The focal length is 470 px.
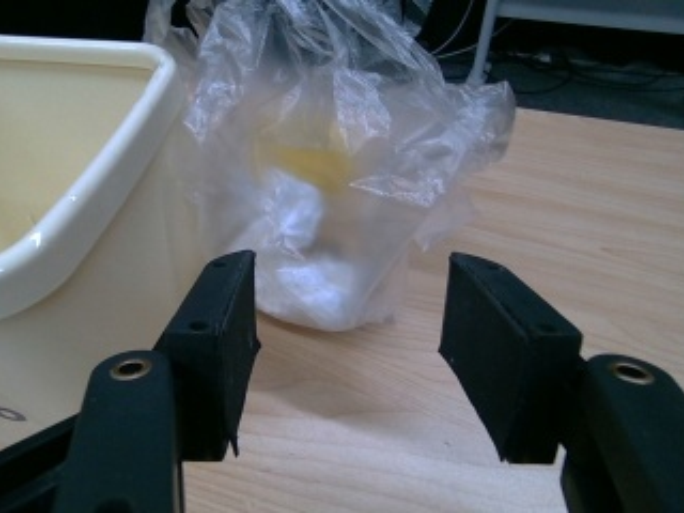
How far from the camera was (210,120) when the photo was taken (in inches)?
7.90

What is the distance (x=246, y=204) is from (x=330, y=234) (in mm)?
44

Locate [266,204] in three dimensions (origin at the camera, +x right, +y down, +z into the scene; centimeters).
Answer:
(-3.7, -2.6, 22.6)

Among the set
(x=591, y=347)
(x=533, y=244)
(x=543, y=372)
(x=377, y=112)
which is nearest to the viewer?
(x=543, y=372)

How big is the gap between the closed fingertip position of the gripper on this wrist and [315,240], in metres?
0.118

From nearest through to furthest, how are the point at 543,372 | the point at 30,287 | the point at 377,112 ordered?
the point at 543,372, the point at 30,287, the point at 377,112

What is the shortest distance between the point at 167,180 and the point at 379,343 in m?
0.149

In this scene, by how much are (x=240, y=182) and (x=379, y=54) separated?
8.6 cm

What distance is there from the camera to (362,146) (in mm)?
192

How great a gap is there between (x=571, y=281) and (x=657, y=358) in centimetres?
6.3

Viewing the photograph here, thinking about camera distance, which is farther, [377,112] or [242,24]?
[242,24]

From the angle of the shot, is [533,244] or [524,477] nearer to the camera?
[524,477]

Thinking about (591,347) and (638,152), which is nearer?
(591,347)

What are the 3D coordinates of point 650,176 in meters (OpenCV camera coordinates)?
(0.242, -0.063, 0.379)

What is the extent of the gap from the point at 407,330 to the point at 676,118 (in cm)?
179.1

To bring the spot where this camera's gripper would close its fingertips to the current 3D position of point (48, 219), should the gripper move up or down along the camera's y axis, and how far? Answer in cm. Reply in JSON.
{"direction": "up", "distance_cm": 1.8}

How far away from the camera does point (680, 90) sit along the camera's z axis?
5.707 ft

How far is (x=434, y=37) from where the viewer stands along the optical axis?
1.961 metres

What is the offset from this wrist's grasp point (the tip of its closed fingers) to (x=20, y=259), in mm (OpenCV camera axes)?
(-96, -6, 17)

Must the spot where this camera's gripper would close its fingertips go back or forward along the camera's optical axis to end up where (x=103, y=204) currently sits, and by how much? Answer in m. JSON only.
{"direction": "forward", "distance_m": 0.045}

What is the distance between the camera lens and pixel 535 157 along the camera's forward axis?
400 millimetres

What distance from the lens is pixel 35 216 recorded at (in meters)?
0.305

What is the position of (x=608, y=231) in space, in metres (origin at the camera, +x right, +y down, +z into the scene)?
(0.186, -0.017, 0.338)

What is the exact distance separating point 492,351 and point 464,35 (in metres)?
2.065

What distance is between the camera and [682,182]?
373mm

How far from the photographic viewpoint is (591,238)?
33.4cm

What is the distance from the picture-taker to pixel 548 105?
5.563ft
